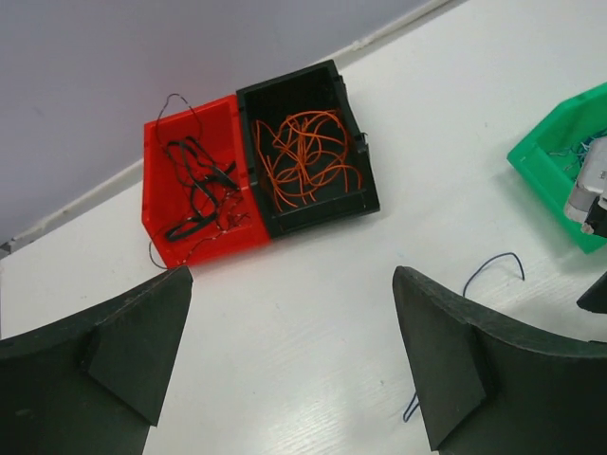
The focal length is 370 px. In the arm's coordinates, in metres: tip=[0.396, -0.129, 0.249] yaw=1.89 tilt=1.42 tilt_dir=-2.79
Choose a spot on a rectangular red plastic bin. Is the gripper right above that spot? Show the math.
Rectangular red plastic bin: at (165, 198)
Spot straight below the gripper: (363, 371)
Offset right in the picture ≈ -0.199 m
Offset up in the picture ≈ 0.185 m
Picture right, in the arm's axes = (cos(yaw), sin(yaw)) = (cos(1.89), sin(1.89)) = (-0.314, 0.949)
Picture up, in the arm's axes = (-sin(yaw), cos(yaw)) = (-0.949, -0.314)
Move = offset right × picture right + offset up × picture up = -0.199 × (-0.314, 0.949) + 0.185 × (-0.949, -0.314) = (-0.113, -0.247) m
Target = tip + move = (0.396, -0.129) + (-0.113, -0.247) = (0.283, -0.376) m
Distance to move = √((-0.113)² + (-0.247)²) = 0.272 m
Lined up (within 0.02 m)? 0.272 ≥ 0.02, so no
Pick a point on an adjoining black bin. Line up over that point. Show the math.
Adjoining black bin: at (315, 87)
Spot straight below the gripper: (363, 371)
Offset right in the picture ≈ -0.020 m
Offset up in the picture ≈ 0.307 m
Picture right, in the arm's axes = (cos(yaw), sin(yaw)) = (cos(1.89), sin(1.89)) = (-0.314, 0.949)
Picture up, in the arm's axes = (-sin(yaw), cos(yaw)) = (-0.949, -0.314)
Move = offset right × picture right + offset up × picture up = -0.020 × (-0.314, 0.949) + 0.307 × (-0.949, -0.314) = (-0.285, -0.115) m
Target = tip + move = (0.396, -0.129) + (-0.285, -0.115) = (0.111, -0.244) m
Distance to move = √((-0.285)² + (-0.115)²) = 0.307 m
Already lined up (within 0.02 m)? 0.307 ≥ 0.02, so no
